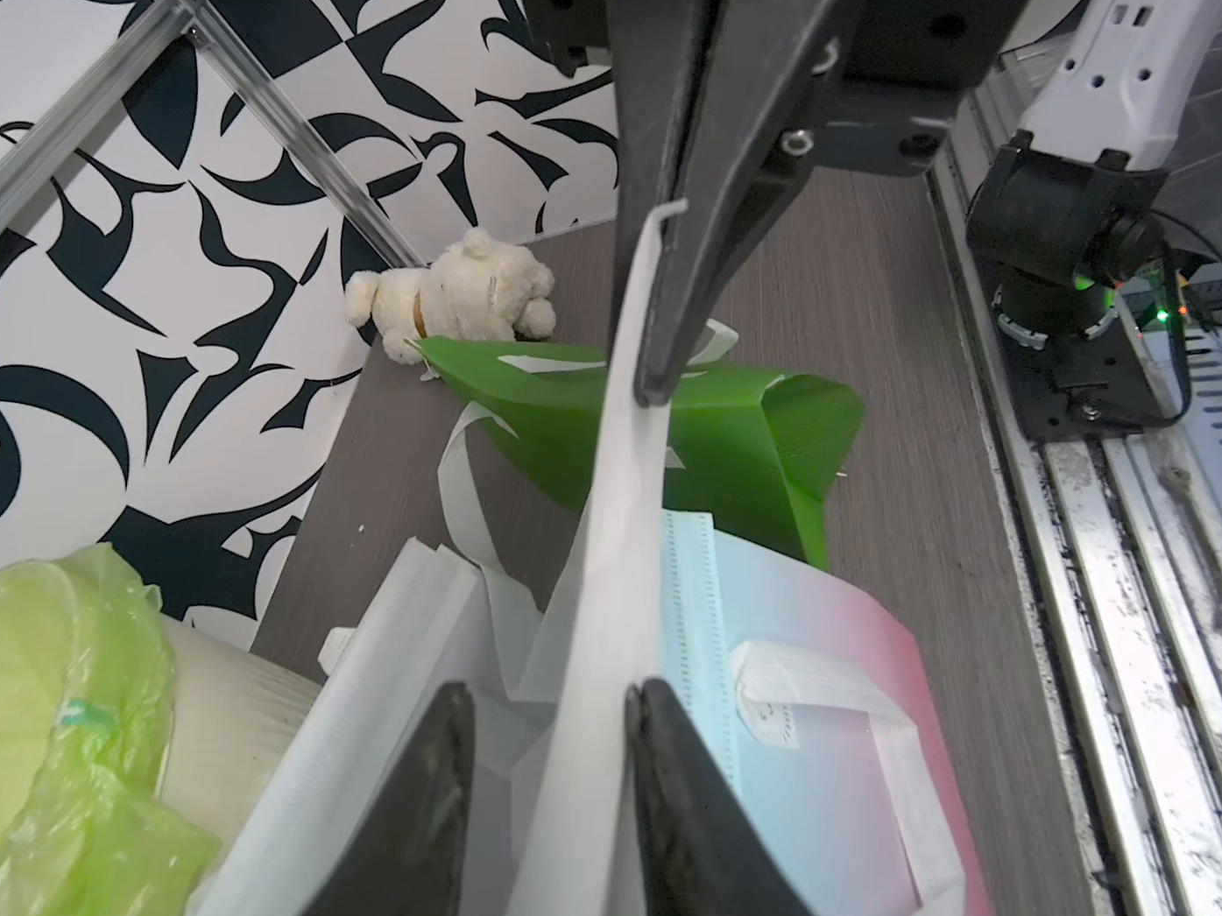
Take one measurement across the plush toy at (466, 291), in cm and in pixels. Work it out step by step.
Actual size ≈ 24.9 cm
Endpoints: (344, 314), (552, 276)
Apparent size = √((552 - 344)² + (314 - 276)²) = 211 px
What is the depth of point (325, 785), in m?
0.243
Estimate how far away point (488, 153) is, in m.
0.811
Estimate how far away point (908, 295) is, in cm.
50.9
